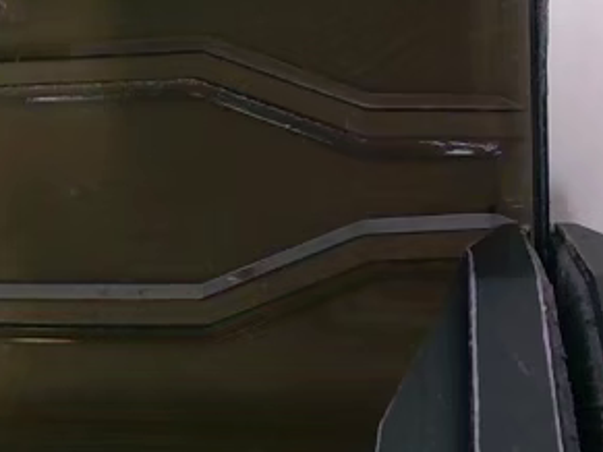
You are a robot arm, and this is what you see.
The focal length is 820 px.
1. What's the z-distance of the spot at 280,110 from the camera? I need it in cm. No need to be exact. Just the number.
10
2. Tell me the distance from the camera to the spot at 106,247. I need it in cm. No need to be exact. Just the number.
11
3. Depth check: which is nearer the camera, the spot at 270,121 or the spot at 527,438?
spot at 527,438
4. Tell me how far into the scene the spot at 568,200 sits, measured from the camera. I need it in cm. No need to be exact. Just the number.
10
